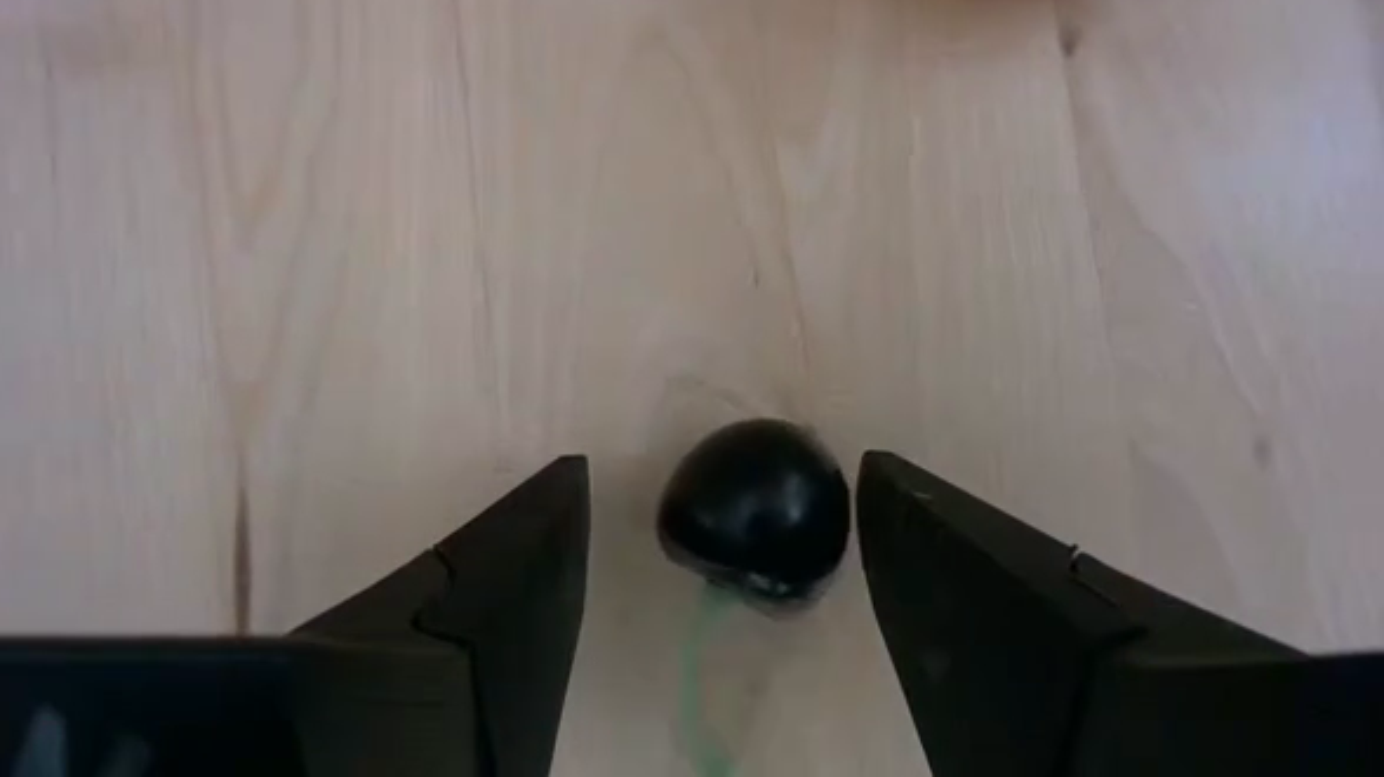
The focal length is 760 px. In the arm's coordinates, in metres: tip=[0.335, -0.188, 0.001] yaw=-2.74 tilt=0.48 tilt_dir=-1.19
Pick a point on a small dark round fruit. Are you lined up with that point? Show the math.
Small dark round fruit: pixel (754, 507)
Where the gripper would land: (708, 493)
Error right in the image ≈ 0.005 m
Error up in the image ≈ -0.001 m
Image right, in the arm's axes = (cos(yaw), sin(yaw)) = (cos(-2.74), sin(-2.74)) = (-0.920, -0.391)
Image up, in the arm's axes = (-sin(yaw), cos(yaw)) = (0.391, -0.920)
Move = error right × image right + error up × image up = 0.005 × (-0.920, -0.391) + (-0.001) × (0.391, -0.920) = (-0.005, -0.001) m
New position = tip + move = (0.335, -0.188) + (-0.005, -0.001) = (0.330, -0.189) m
Distance to move = √((-0.005)² + (-0.001)²) = 0.005 m
Lined up (within 0.02 m)? 0.005 < 0.02, so yes
